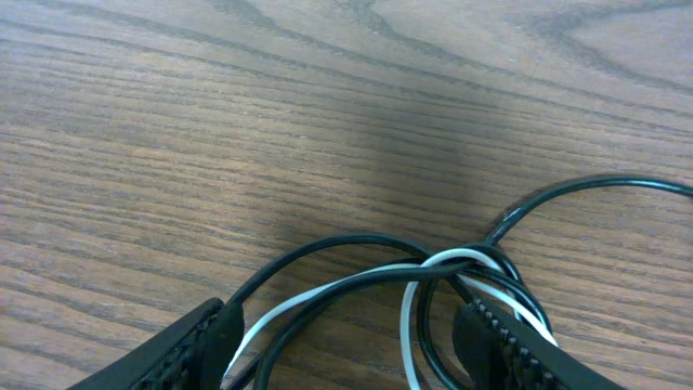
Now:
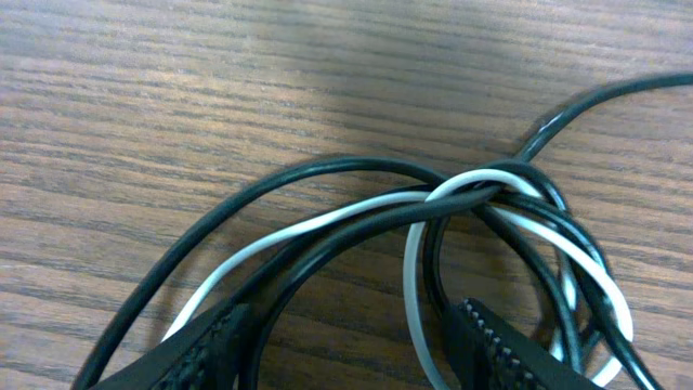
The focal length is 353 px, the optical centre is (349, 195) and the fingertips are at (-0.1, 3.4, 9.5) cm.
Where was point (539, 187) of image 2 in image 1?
[501, 264]
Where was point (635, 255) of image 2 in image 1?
[591, 319]
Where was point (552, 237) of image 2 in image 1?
[509, 301]
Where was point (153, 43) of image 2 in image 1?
[231, 139]
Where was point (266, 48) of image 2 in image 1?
[315, 146]
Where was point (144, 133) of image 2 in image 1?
[223, 208]
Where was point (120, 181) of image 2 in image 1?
[204, 244]
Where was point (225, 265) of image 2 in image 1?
[276, 312]
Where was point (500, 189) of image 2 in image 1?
[472, 263]
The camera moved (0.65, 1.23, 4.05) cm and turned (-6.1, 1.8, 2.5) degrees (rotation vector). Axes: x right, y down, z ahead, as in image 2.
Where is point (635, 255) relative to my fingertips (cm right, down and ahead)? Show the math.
Match in image 1: (591, 319)
Lens distortion: small
Without the rotation = (591, 319) rotated by (6.1, -1.8, -2.5) degrees = (572, 266)
Parallax in x = 572 - 635 = -63 px
Pixels from centre = 572 - 349 = 223 px
Depth = (focal length × move right - pixels from centre × move ahead) / parallax = (353 × 0.65 - 223 × 4.05) / (-63) = (229.45 - 903.15) / (-63) = -673.7 / (-63) = 10.7 cm
Right of the camera = (x - centre x) × depth / focal length = (635 - 349) × 10.7 / 353 = 8.7 cm
Down from the camera = (y - centre y) × depth / focal length = (255 - 195) × 10.7 / 353 = 1.8 cm
From the fingertips = (right, down, depth) - fingertips = (8.7, 1.8, 10.7) - (-0.1, 3.4, 9.5) = (8.8, -1.6, 1.2) cm
If I closed now, would that point be between the fingertips? no
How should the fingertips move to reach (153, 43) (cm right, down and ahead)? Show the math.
Match in image 1: (231, 139)
Lens distortion: small
Without the rotation = (231, 139) rotated by (6.1, -1.8, -2.5) degrees = (212, 104)
Parallax in y = 104 - 43 = 61 px
Pixels from centre = 104 - 195 = -91 px
Depth = (focal length × move down - pixels from centre × move ahead) / parallax = (353 × 1.23 - (-91) × 4.05) / 61 = (434.19 - (-368.55)) / 61 = 802.74 / 61 = 13.2 cm
Right of the camera = (x - centre x) × depth / focal length = (153 - 349) × 13.2 / 353 = -7.3 cm
Down from the camera = (y - centre y) × depth / focal length = (43 - 195) × 13.2 / 353 = -5.7 cm
From the fingertips = (right, down, depth) - fingertips = (-7.3, -5.7, 13.2) - (-0.1, 3.4, 9.5) = (-7.2, -9.1, 3.7) cm
If I closed now, would that point be between the fingertips? no
